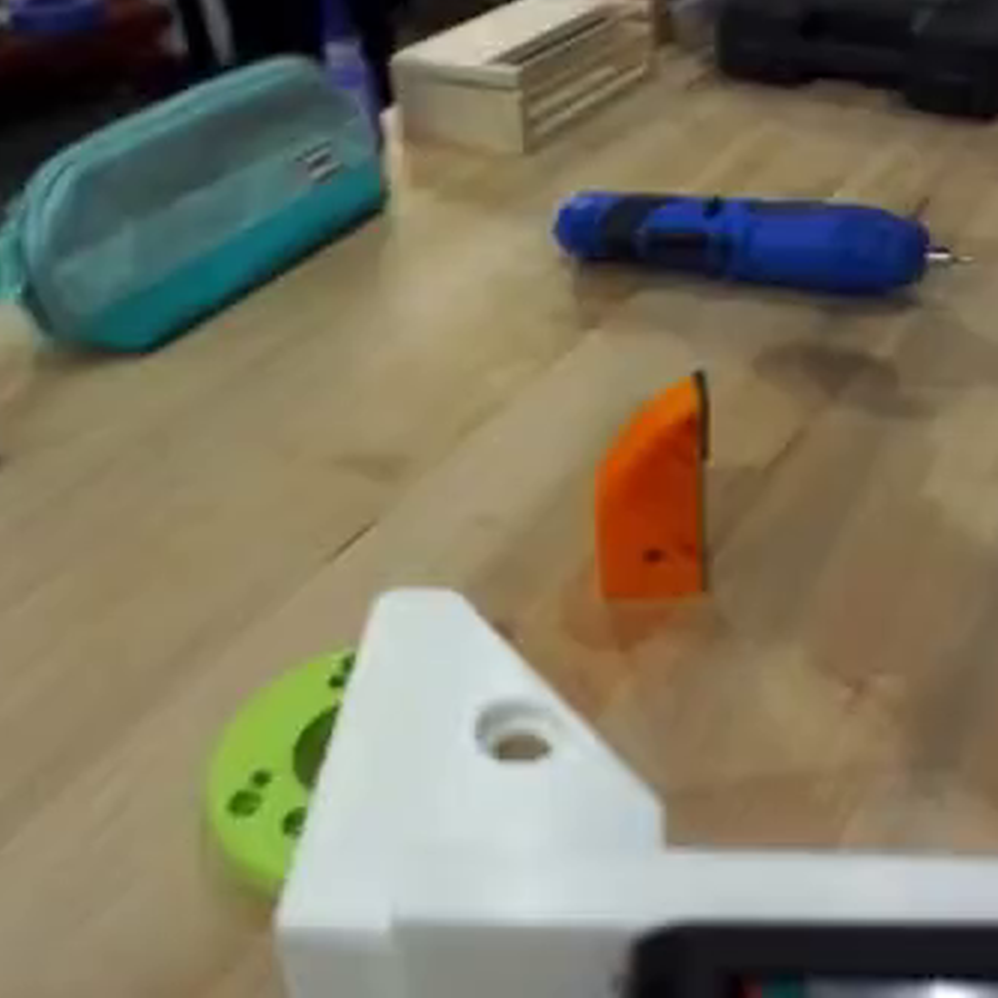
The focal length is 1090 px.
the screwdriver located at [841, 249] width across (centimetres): 4
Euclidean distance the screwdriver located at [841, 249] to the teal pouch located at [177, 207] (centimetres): 35
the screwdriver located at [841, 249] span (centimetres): 23
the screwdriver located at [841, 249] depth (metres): 0.57
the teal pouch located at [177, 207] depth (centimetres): 58
